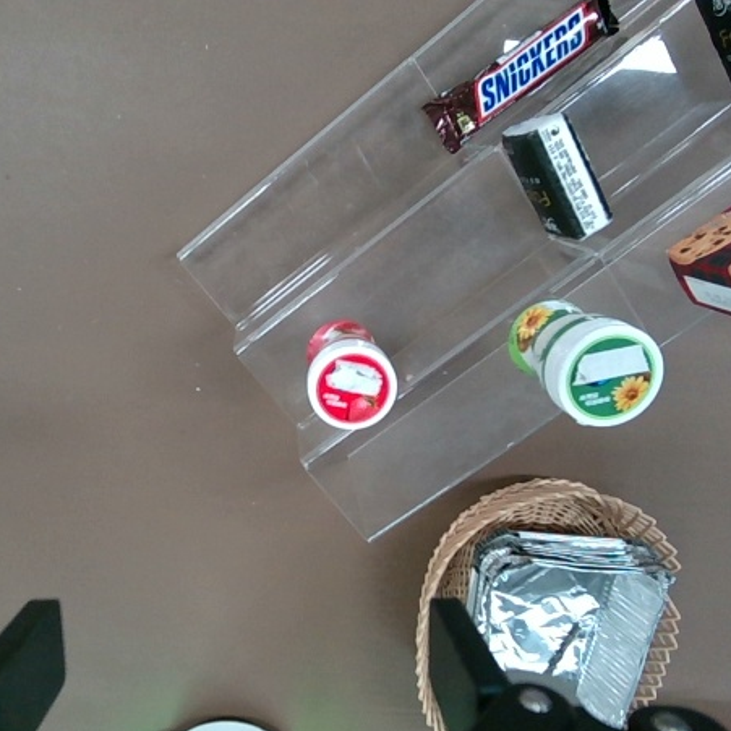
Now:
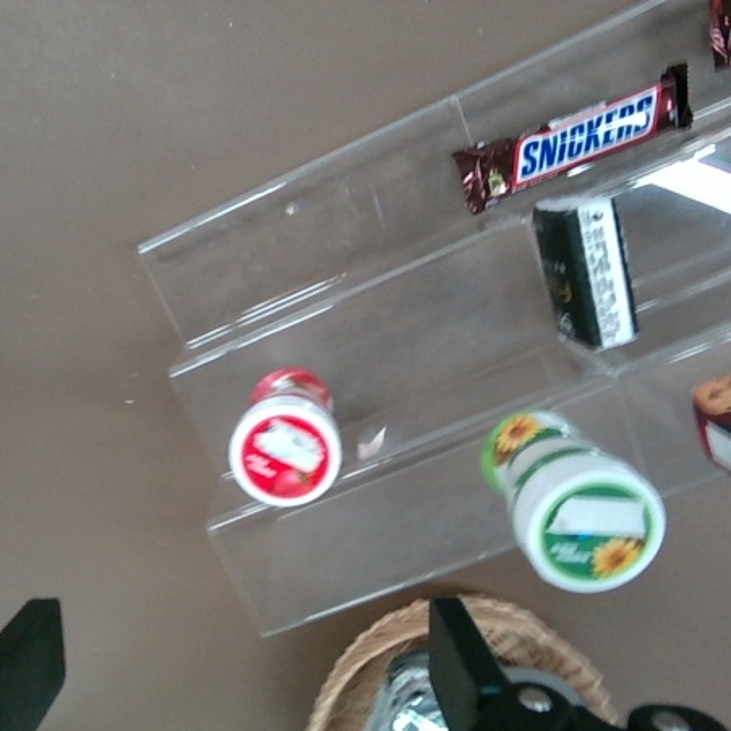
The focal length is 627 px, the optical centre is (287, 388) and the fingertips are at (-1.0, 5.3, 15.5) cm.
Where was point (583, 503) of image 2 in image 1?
[595, 356]
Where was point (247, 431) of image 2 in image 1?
[318, 376]
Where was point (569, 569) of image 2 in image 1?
[599, 410]
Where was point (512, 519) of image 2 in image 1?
[545, 385]
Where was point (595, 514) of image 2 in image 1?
[607, 362]
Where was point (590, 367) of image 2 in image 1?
[580, 254]
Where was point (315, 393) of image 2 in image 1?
[360, 334]
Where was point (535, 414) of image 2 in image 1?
[544, 303]
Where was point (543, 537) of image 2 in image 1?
[571, 390]
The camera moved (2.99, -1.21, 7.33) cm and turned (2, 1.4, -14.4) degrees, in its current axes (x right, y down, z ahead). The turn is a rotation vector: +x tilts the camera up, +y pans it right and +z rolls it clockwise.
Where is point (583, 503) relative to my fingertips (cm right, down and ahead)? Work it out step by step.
In image 1: (595, 356)
Lens distortion: small
Without the rotation = (595, 356) rotated by (-2, -1.4, 14.4) degrees = (572, 453)
Parallax in y = 453 - 503 = -50 px
Pixels from centre = 453 - 388 = 65 px
Depth = (focal length * move down - pixels from centre * move ahead) / parallax = (627 * (-1.21) - 65 * 7.33) / (-50) = (-758.67 - 476.45) / (-50) = -1235.12 / (-50) = 24.7 cm
Right of the camera = (x - centre x) * depth / focal length = (583 - 287) * 24.7 / 627 = 11.7 cm
Down from the camera = (y - centre y) * depth / focal length = (503 - 388) * 24.7 / 627 = 4.5 cm
From the fingertips = (right, down, depth) - fingertips = (11.7, 4.5, 24.7) - (-1.0, 5.3, 15.5) = (12.7, -0.8, 9.2) cm
Between the fingers? no
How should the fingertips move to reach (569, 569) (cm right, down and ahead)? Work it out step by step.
In image 1: (599, 410)
Lens distortion: small
Without the rotation = (599, 410) rotated by (-2, -1.4, 14.4) degrees = (564, 506)
Parallax in y = 506 - 569 = -63 px
Pixels from centre = 506 - 388 = 118 px
Depth = (focal length * move down - pixels from centre * move ahead) / parallax = (627 * (-1.21) - 118 * 7.33) / (-63) = (-758.67 - 864.94) / (-63) = -1623.61 / (-63) = 25.8 cm
Right of the camera: about 11.7 cm
Down from the camera: about 7.5 cm
From the fingertips = (right, down, depth) - fingertips = (11.7, 7.5, 25.8) - (-1.0, 5.3, 15.5) = (12.7, 2.2, 10.3) cm
Between the fingers? no
